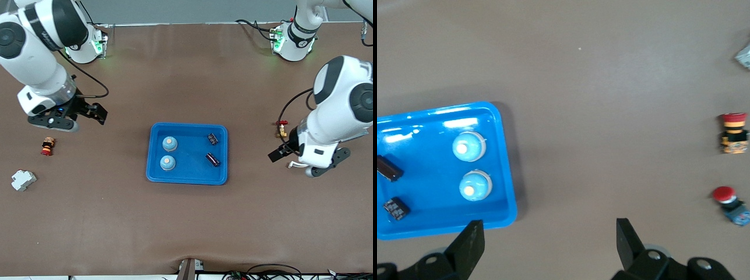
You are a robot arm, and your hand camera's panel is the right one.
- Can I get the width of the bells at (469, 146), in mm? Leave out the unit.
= 63
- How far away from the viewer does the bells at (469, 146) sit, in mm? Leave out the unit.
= 446
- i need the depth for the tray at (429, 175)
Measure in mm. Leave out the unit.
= 498
